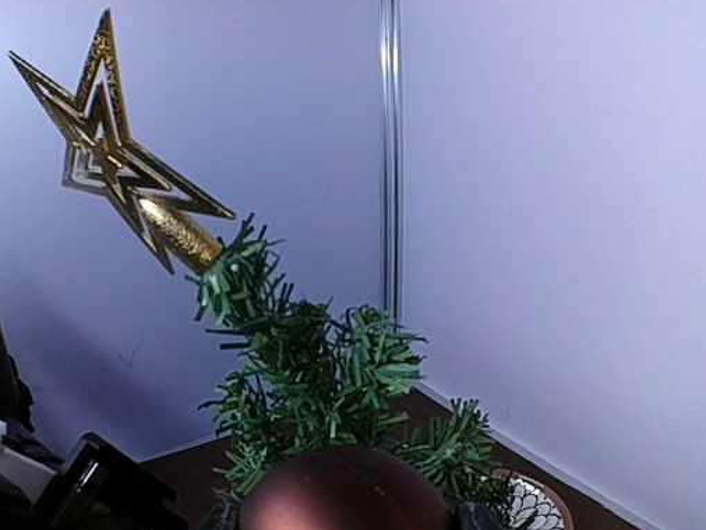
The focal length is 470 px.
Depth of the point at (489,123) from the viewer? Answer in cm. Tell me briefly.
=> The camera sees the point at (489,123) at a depth of 69.0 cm.
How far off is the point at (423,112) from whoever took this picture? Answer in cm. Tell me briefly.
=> Relative to the camera, the point at (423,112) sits at a depth of 80.6 cm.
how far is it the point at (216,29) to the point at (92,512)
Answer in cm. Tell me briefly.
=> The point at (216,29) and the point at (92,512) are 68.8 cm apart.
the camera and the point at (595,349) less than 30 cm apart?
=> No
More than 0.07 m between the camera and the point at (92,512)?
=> Yes
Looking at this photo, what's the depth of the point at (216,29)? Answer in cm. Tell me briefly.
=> From the lens, the point at (216,29) is about 64.5 cm away.
